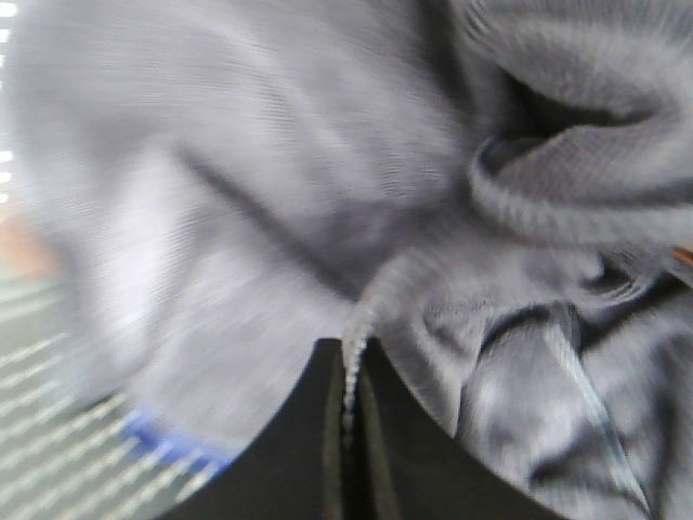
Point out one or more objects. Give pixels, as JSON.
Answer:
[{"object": "dark blue-grey soft terry towel", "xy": [325, 195]}]

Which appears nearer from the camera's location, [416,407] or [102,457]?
[416,407]

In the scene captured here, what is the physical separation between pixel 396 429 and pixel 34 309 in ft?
0.749

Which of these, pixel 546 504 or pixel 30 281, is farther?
pixel 30 281

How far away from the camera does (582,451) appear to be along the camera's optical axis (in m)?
0.194

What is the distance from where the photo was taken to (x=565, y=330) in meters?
0.198

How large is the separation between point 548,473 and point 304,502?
0.164 metres

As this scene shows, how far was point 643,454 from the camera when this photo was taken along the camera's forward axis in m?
0.178

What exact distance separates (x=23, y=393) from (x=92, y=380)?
1.09 inches

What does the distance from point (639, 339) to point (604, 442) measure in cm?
4.1

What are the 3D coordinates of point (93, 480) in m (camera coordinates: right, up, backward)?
(-0.098, -0.096, -0.211)

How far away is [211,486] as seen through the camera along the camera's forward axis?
6.6cm

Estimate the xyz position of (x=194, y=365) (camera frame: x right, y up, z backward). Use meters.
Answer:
(-0.062, -0.054, -0.223)

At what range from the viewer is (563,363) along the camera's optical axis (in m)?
0.198

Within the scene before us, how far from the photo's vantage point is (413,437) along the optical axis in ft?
0.257

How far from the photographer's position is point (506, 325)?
0.205 metres

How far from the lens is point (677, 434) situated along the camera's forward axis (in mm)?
166

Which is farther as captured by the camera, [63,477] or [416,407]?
[63,477]
